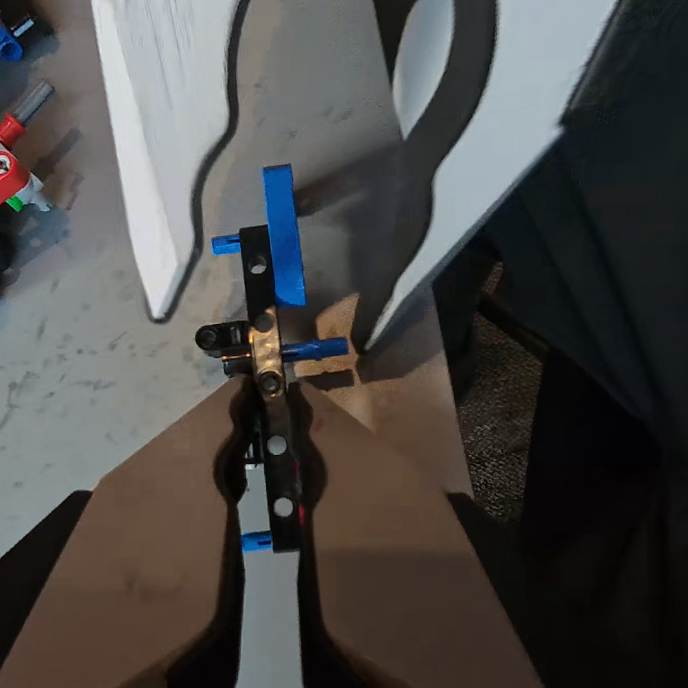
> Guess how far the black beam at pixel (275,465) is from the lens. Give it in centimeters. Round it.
14
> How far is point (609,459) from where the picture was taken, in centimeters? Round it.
31
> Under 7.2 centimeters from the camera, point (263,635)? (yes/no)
no
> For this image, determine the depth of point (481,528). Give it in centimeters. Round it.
9
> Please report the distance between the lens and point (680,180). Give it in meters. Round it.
0.28
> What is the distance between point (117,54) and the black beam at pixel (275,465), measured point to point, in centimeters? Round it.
9
